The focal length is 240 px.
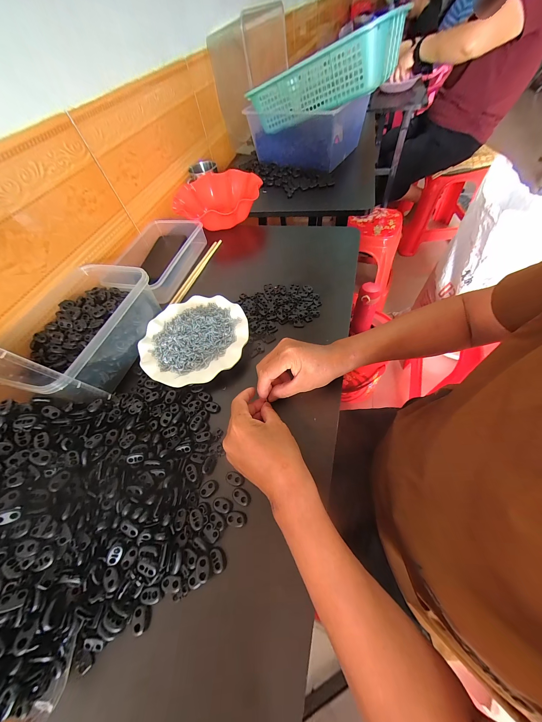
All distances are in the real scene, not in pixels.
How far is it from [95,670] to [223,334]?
0.389m

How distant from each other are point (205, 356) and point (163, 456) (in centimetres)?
16.2

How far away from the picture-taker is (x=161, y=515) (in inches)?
10.34

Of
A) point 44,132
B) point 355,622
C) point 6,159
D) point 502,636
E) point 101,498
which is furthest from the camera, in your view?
point 44,132

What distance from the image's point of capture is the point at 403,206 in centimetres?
160.2

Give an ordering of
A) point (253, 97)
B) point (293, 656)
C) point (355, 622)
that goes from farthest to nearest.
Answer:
point (253, 97), point (293, 656), point (355, 622)

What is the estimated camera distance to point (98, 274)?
45.6 centimetres

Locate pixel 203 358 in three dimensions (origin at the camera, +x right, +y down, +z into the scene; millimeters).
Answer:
(-112, -4, 389)

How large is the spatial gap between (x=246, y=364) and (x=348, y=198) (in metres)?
1.240

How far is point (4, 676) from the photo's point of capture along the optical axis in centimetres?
19.3

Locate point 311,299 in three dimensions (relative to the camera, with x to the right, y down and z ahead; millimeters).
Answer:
(75, -113, 437)

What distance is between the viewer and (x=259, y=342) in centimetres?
40.2

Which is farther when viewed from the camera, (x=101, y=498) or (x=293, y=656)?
(x=101, y=498)

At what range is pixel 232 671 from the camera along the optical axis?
21.2 cm

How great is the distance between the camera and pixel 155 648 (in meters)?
0.225

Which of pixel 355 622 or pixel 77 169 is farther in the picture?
pixel 77 169

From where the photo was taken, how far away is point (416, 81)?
100.9 cm

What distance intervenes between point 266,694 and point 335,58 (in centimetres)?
98.4

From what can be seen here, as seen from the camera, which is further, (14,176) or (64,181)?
(64,181)

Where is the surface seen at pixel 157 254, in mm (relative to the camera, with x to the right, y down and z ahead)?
(-285, -266, 591)

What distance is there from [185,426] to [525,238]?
980 millimetres

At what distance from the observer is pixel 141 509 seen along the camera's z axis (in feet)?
0.845

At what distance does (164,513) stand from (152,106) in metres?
0.853
